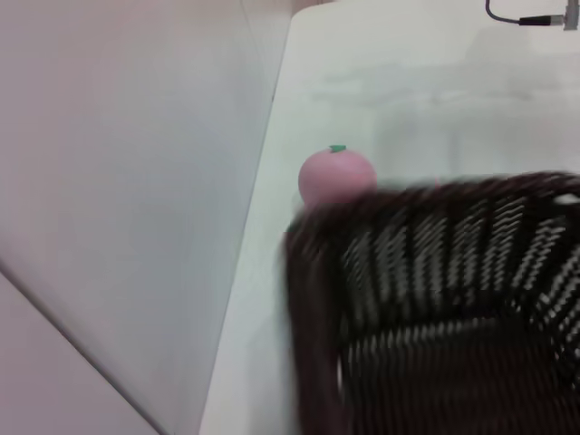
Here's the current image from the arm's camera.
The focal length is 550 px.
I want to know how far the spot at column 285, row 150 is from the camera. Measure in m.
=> Roughly 0.562 metres.
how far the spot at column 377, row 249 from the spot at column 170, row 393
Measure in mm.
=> Roughly 157 millimetres.
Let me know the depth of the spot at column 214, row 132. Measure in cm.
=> Roughly 44.8 centimetres.
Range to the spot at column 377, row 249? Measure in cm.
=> Roughly 34.7 centimetres.
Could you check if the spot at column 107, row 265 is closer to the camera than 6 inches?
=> No.
